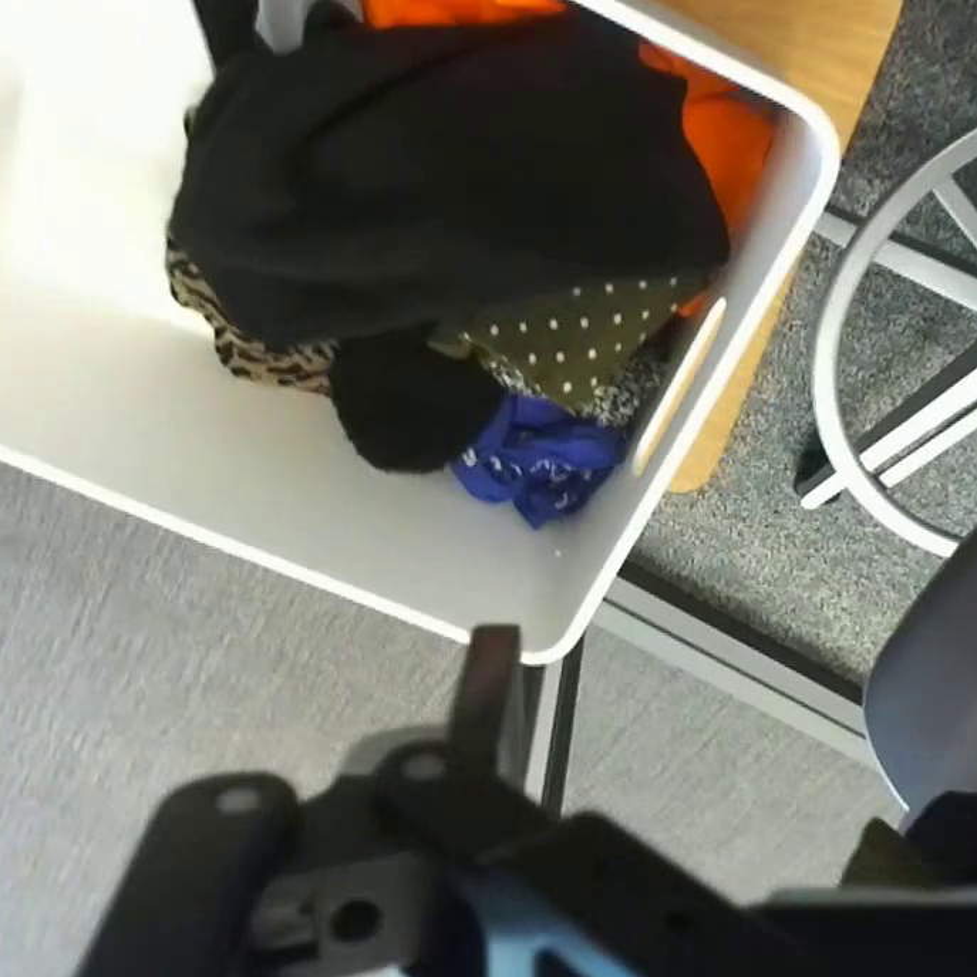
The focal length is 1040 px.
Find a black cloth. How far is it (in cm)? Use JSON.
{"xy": [441, 172], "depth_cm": 44.9}
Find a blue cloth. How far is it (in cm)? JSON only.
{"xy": [542, 457], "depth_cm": 57.4}
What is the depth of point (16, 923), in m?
2.378
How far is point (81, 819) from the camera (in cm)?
214.4
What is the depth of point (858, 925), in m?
0.093
